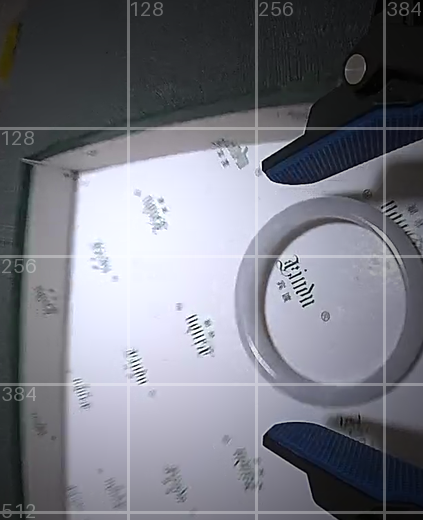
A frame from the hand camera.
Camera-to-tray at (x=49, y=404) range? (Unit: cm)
Approximately 21.9 centimetres.
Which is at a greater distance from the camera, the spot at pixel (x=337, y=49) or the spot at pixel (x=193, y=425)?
Probably the spot at pixel (x=193, y=425).
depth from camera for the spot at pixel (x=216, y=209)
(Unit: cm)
Close to 17.1 centimetres.
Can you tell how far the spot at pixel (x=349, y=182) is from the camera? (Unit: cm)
Around 13.9 centimetres.
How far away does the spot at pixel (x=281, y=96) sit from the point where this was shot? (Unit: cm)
Around 12.3 centimetres.
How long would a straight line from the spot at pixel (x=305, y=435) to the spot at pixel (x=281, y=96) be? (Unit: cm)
Roughly 9.8 centimetres in a straight line.
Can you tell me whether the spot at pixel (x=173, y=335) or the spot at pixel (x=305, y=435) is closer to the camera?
Going with the spot at pixel (x=305, y=435).
